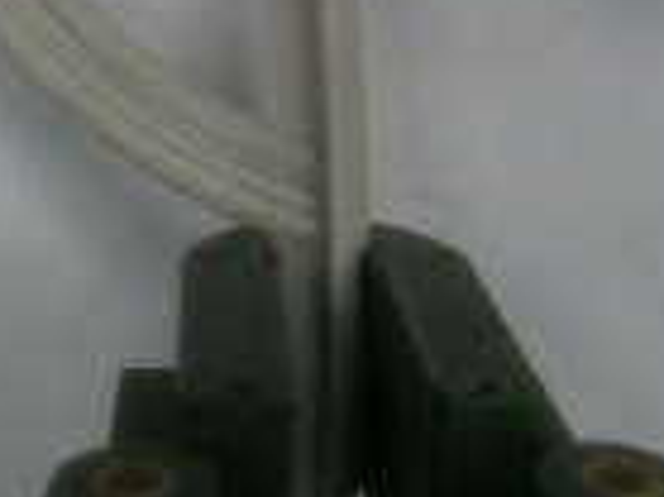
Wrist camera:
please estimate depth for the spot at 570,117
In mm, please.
128 millimeters.
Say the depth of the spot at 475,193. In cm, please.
12.6 centimeters.
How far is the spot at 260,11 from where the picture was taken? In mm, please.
106 millimeters.
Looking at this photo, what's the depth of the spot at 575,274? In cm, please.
12.8 centimeters.
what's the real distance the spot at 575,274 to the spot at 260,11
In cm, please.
5.1 centimeters.
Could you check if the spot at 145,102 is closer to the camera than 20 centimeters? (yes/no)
Yes.
